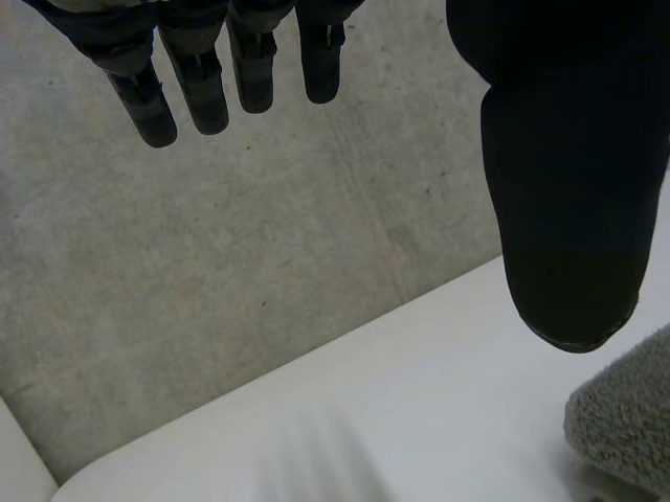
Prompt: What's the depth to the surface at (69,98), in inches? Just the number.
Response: 21

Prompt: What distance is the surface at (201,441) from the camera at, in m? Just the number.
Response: 0.50

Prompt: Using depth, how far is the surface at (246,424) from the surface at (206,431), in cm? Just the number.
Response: 6

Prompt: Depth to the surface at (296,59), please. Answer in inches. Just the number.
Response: 23

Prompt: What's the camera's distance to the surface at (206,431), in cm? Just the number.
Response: 52

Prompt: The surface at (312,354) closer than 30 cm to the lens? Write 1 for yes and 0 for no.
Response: 0

